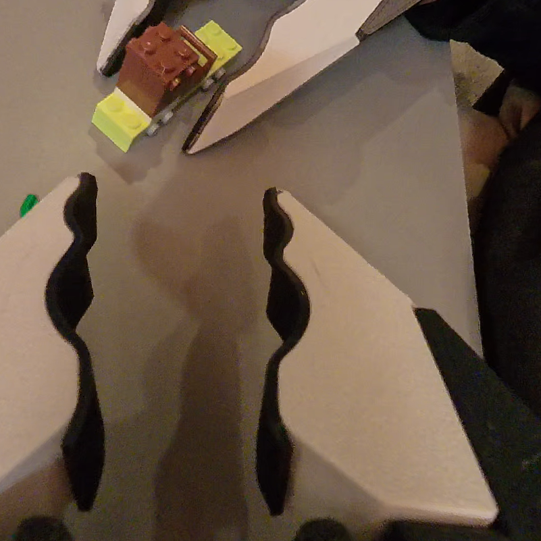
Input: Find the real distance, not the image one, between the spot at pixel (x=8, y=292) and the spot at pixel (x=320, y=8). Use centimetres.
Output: 12.8 cm
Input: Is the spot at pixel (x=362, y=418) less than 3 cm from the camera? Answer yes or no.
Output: No
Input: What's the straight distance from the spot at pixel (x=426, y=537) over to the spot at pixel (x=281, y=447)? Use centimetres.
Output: 2.2 cm
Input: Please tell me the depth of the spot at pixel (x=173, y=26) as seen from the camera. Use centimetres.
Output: 20.4 cm
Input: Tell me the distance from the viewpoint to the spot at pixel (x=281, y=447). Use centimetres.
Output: 7.9 cm
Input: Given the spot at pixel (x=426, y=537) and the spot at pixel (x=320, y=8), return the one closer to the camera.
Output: The spot at pixel (x=426, y=537)
